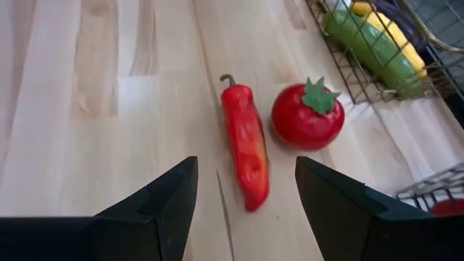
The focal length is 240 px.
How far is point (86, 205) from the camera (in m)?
0.19
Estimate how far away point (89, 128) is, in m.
0.22
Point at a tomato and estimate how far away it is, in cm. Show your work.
Location: (308, 112)
Edge pixels: (283, 89), (333, 138)
Span in the image = sqrt((333 - 283)**2 + (138 - 89)**2) = 70 px
True span ~ 6.4 cm
Depth = focal length * true span / span in the image = 240 * 6.4 / 70 = 21.9 cm
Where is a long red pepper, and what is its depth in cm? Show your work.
Location: (243, 123)
Edge pixels: (236, 84), (259, 205)
Span in the image = sqrt((259 - 236)**2 + (205 - 84)**2) = 123 px
True span ~ 11.7 cm
Depth = focal length * true span / span in the image = 240 * 11.7 / 123 = 22.8 cm
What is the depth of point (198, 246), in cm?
19.7
